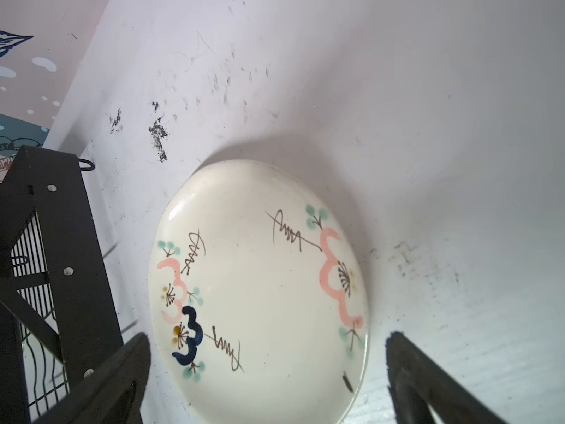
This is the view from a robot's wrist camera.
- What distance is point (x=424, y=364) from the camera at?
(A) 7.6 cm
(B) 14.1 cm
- (A) 7.6 cm
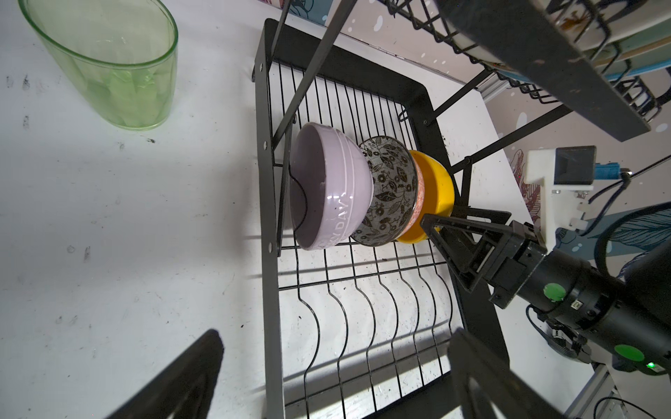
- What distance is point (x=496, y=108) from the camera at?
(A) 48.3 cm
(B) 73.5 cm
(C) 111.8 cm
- (B) 73.5 cm
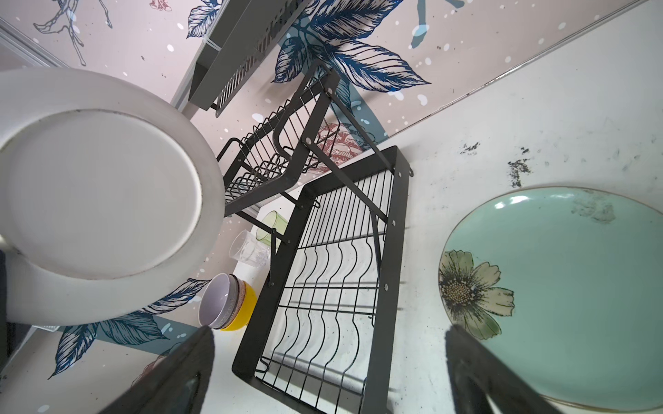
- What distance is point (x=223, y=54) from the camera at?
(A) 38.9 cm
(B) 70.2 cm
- (A) 38.9 cm
